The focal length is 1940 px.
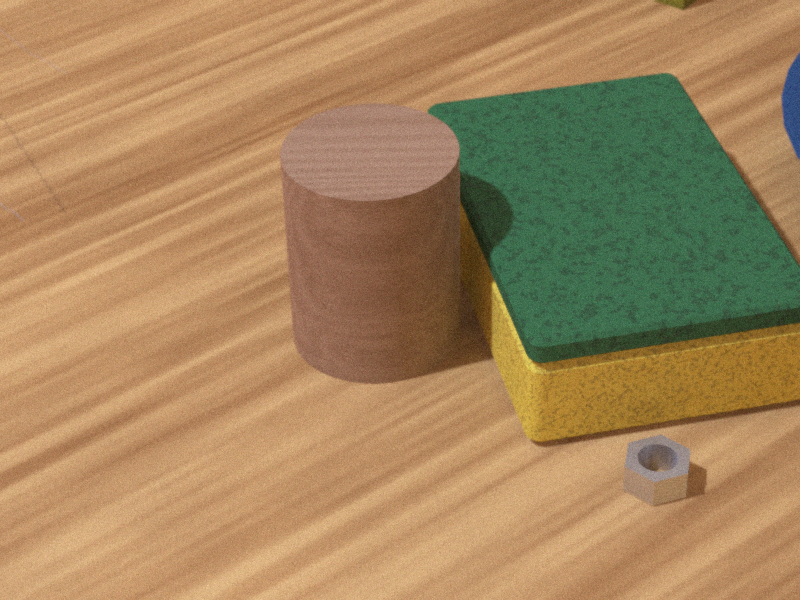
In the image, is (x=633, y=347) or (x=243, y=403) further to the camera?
(x=243, y=403)

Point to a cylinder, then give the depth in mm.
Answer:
(373, 241), 405 mm

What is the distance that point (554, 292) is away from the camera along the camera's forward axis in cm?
40.7

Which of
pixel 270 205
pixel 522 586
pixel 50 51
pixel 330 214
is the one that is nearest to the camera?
pixel 522 586

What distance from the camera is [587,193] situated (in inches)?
17.16

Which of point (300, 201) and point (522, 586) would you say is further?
point (300, 201)

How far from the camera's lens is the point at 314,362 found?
0.432m

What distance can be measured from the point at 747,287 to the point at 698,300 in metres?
0.012

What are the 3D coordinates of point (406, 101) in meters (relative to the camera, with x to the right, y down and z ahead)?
(0.002, -0.054, 0.524)

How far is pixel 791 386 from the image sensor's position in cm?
41.5

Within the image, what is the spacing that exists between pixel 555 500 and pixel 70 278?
137mm

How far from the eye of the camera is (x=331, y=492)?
0.401 metres

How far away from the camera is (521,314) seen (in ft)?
1.316

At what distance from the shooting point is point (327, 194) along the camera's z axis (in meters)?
0.401

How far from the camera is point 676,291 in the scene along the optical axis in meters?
0.406

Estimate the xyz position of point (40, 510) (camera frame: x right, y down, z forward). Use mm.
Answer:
(-74, 43, 399)

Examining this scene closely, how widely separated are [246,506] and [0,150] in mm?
156

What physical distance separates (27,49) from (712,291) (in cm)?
23.6
